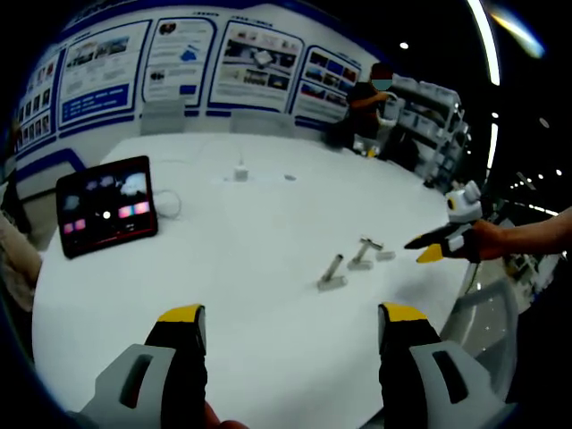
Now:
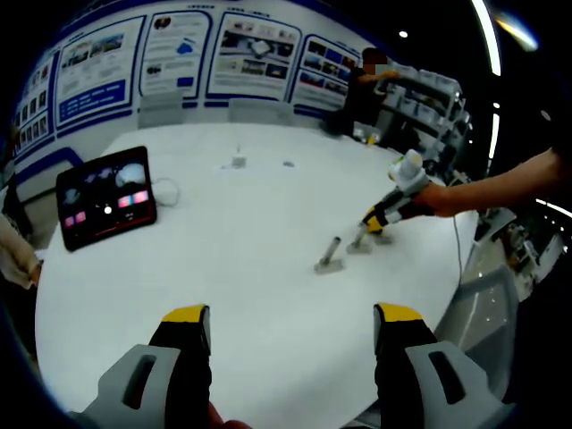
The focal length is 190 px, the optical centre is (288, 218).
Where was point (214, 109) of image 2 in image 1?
[215, 118]
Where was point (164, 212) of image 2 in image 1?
[165, 223]
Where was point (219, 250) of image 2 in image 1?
[221, 265]
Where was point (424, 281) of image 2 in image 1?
[424, 295]
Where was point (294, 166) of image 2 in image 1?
[295, 180]
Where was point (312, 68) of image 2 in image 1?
[313, 79]
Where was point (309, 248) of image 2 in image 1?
[311, 263]
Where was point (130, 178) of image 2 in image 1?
[131, 188]
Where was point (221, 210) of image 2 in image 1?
[223, 224]
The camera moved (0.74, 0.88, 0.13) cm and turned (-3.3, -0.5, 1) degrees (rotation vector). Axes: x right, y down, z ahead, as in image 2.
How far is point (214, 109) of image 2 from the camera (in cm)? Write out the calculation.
Match in image 1: (215, 118)
Lens distortion: too large to triangulate
Depth ~ 173.8 cm
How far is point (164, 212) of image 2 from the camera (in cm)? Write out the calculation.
Match in image 1: (165, 223)
Lens distortion: too large to triangulate
Depth ~ 31.3 cm
